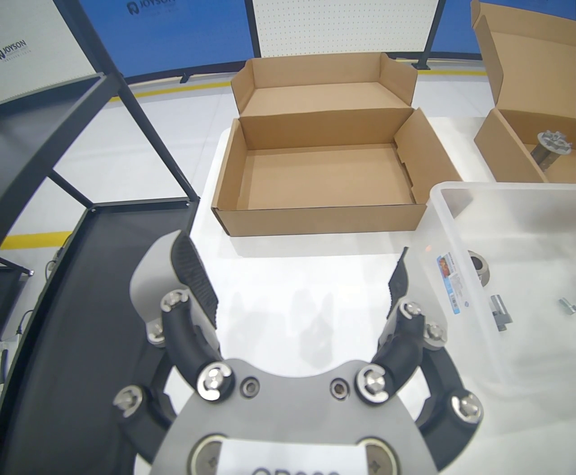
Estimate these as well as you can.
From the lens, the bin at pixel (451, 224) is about 20 cm away.
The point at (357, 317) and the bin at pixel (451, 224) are 14 cm apart.
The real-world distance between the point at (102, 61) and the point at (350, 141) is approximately 44 cm.
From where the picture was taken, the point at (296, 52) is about 127 cm away.
